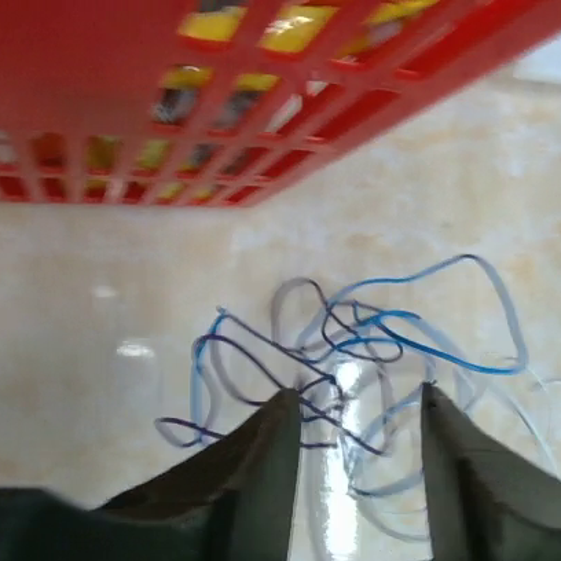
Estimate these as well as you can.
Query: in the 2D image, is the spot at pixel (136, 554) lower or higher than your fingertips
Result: In the 2D image, the spot at pixel (136, 554) appears lower than the fingertips.
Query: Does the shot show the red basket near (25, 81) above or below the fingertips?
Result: The red basket near (25, 81) appears above the fingertips in the shot.
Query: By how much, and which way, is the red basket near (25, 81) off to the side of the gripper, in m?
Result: Roughly 0.071 meters left.
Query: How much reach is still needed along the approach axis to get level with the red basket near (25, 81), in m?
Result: Around 0.031 meters to go.
